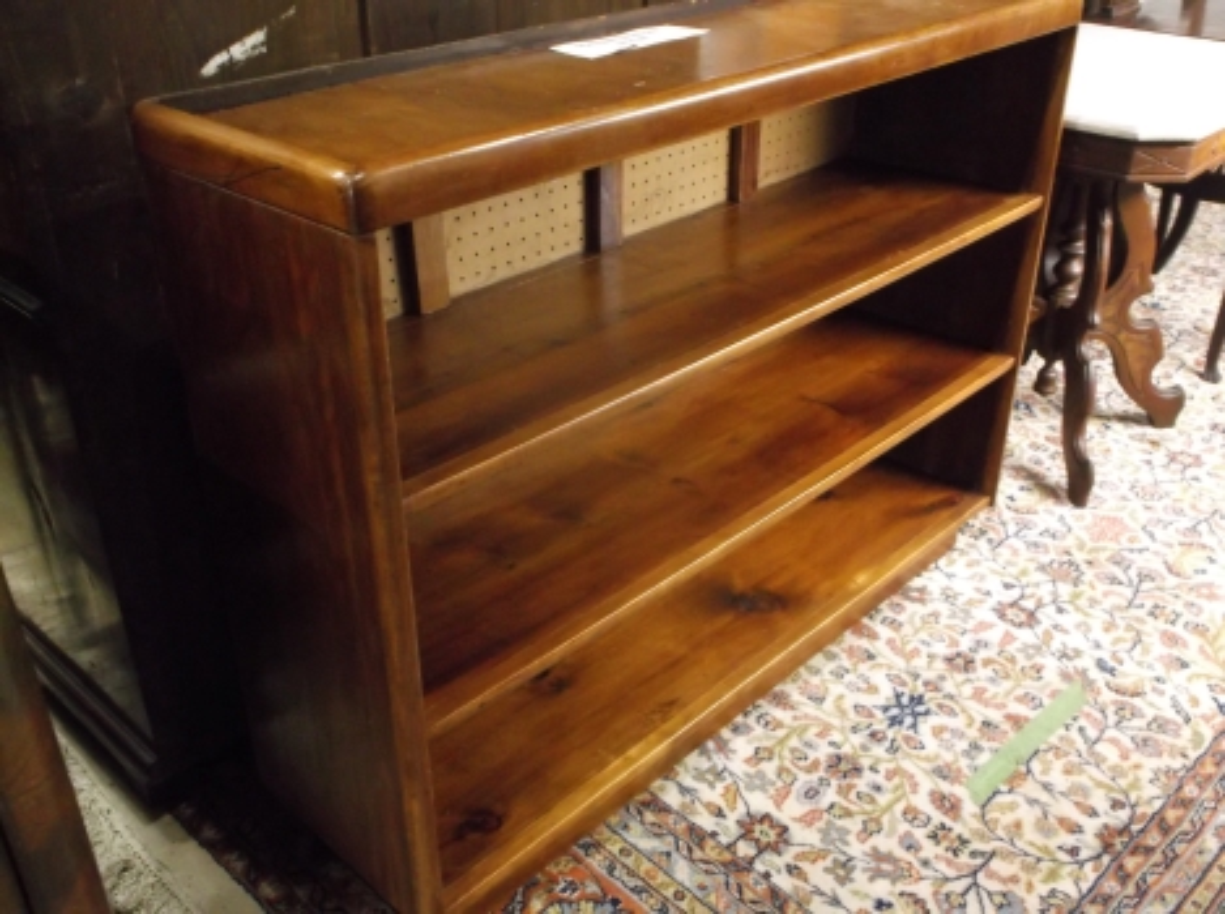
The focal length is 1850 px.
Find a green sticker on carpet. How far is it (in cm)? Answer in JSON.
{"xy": [1025, 742], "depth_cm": 240.9}
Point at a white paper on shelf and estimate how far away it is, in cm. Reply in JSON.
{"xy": [628, 40], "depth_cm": 206.4}
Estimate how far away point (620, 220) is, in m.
2.43
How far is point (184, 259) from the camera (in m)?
1.86
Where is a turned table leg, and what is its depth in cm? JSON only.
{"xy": [1100, 312], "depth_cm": 286.8}
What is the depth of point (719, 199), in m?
2.59
